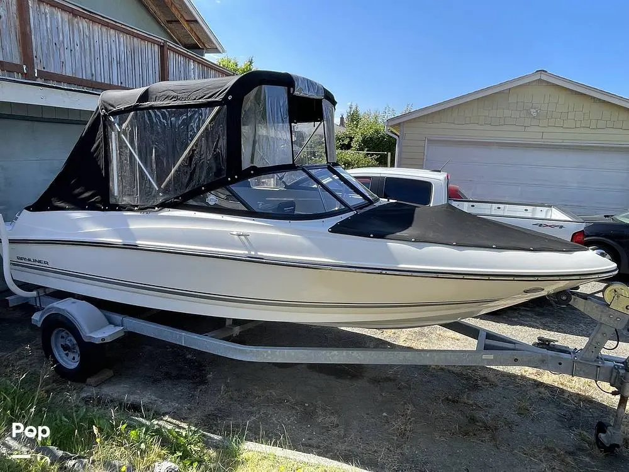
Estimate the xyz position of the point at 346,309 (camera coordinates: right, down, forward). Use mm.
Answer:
(235, 546, 3338)

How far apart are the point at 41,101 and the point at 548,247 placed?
19.1 feet

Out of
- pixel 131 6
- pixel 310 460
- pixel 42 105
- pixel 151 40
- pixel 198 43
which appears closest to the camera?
pixel 310 460

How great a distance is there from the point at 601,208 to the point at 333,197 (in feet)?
31.2

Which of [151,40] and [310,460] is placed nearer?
[310,460]

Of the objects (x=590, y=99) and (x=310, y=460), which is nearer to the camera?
(x=310, y=460)

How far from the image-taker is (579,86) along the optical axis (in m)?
10.3

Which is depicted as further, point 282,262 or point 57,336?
point 57,336

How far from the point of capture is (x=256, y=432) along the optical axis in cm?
335

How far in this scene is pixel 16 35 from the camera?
5.51 metres

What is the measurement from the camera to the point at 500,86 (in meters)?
10.8

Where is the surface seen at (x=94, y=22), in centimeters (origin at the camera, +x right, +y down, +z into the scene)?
(-322, -311, 660)

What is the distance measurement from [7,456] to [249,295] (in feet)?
5.62

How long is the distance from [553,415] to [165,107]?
4013 millimetres

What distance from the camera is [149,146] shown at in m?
3.87

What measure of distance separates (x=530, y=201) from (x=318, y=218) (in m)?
9.24

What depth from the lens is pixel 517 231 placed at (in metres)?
3.46

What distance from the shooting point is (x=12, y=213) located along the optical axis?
639 cm

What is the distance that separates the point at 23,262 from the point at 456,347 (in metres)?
4.60

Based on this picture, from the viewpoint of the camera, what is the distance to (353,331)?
5215mm

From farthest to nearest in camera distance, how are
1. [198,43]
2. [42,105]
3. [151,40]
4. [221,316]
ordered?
[198,43], [151,40], [42,105], [221,316]

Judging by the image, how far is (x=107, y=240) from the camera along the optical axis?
3852 mm

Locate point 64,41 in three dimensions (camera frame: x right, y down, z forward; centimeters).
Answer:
(-345, -268, 622)
